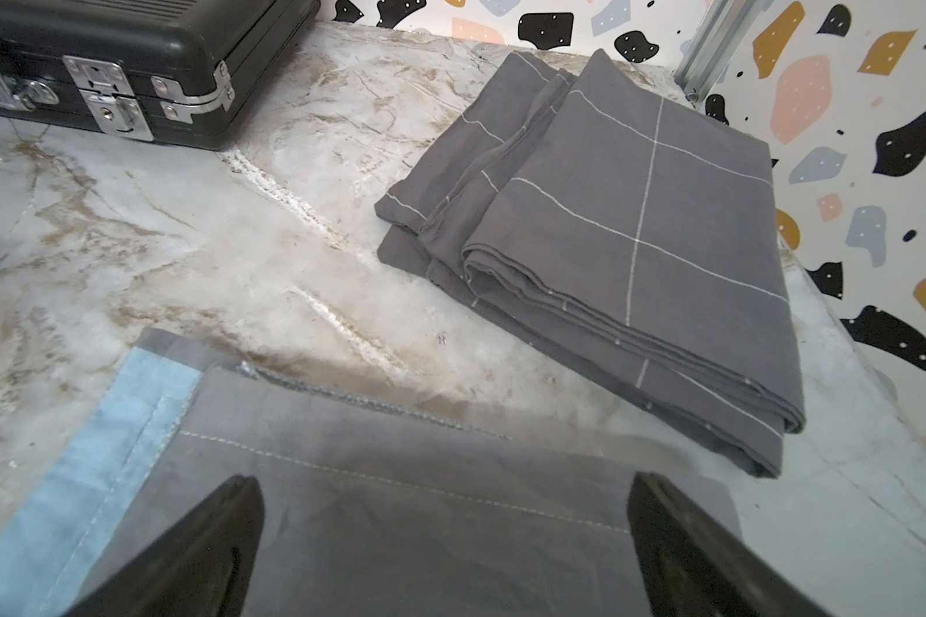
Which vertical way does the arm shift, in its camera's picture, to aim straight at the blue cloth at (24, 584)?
Down.

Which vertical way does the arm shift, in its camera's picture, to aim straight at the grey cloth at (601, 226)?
Up.

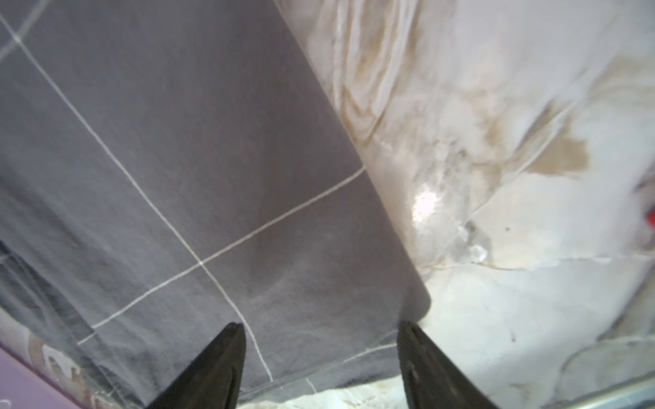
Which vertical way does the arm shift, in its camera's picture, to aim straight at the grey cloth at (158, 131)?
Up.

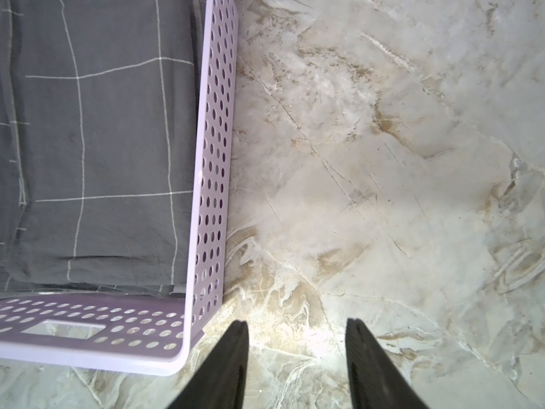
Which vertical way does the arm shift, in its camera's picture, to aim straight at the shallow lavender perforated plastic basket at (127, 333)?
Down.

